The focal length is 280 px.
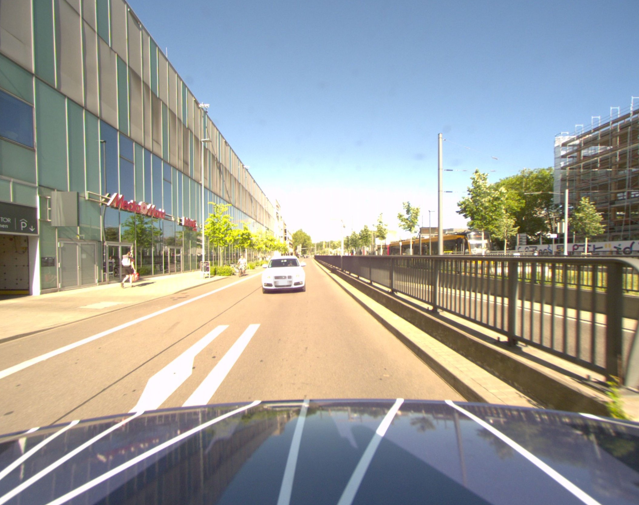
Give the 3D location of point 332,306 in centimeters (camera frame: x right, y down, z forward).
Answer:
(42, 181, 923)

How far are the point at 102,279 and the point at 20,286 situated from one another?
3.33 m

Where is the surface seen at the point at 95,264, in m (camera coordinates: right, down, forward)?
(-11.88, 0.64, 14.14)

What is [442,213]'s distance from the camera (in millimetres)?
19872

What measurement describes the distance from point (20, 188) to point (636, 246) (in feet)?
175

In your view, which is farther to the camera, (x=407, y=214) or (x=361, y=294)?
(x=407, y=214)

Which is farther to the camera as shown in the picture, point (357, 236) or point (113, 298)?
point (357, 236)

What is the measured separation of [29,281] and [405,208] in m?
24.9

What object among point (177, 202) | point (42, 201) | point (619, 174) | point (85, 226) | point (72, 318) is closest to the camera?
point (72, 318)

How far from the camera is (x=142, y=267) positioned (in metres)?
23.8

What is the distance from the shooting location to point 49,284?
1156 centimetres

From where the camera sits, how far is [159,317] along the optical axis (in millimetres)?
8285

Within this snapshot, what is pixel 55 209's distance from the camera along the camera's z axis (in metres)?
11.4

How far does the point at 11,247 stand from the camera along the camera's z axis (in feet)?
37.5

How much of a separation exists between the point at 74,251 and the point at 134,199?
18.9 feet

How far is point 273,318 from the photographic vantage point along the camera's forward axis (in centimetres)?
772

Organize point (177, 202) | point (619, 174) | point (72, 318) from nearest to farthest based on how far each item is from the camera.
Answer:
1. point (72, 318)
2. point (177, 202)
3. point (619, 174)

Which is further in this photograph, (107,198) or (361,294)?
(107,198)

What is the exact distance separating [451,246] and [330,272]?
16.8 m

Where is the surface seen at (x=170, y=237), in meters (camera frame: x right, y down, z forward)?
(-34.54, -3.35, 62.86)

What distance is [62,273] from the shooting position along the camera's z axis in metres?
12.2

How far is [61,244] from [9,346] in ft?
28.2

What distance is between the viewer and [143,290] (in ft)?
45.5
